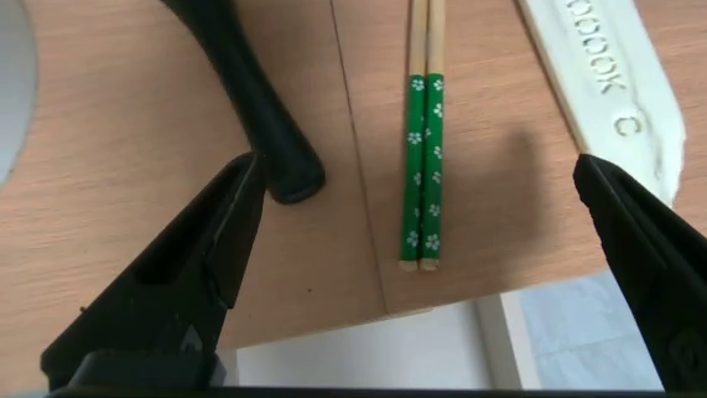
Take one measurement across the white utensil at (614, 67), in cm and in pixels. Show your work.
Actual span: about 4.5 cm
Edges: (555, 93), (654, 50)
Span in pixels = sqrt((654 - 555)^2 + (93 - 50)^2) = 108 px
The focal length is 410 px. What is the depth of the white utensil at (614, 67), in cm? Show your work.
Distance from the camera = focal length * actual span / span in pixels = 410 * 4.5 / 108 = 17.1 cm
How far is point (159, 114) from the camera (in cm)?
16.5
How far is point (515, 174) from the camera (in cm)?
15.9
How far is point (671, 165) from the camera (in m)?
0.154
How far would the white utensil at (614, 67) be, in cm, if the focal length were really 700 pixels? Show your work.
Distance from the camera = focal length * actual span / span in pixels = 700 * 4.5 / 108 = 29.2 cm
